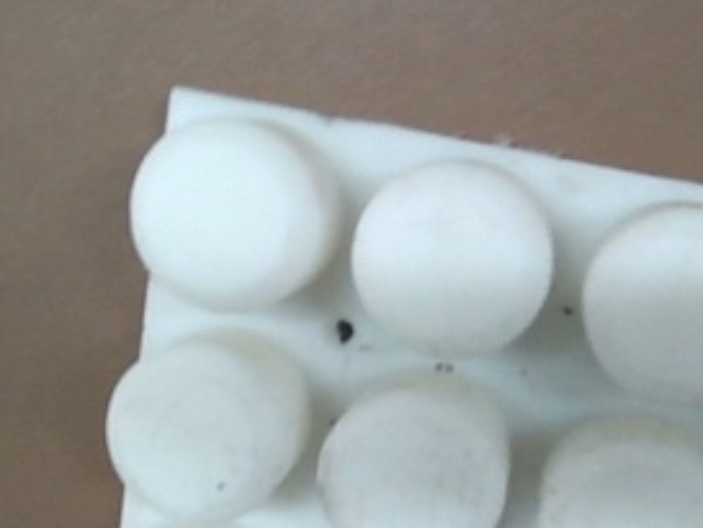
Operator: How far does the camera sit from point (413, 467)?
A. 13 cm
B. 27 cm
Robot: A
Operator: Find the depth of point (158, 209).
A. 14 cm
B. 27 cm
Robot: A
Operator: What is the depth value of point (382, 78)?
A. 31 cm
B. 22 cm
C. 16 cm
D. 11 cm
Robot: C
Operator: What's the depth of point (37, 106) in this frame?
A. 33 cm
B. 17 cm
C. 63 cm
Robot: B
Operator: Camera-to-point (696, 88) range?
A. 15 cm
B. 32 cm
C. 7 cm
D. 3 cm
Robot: A
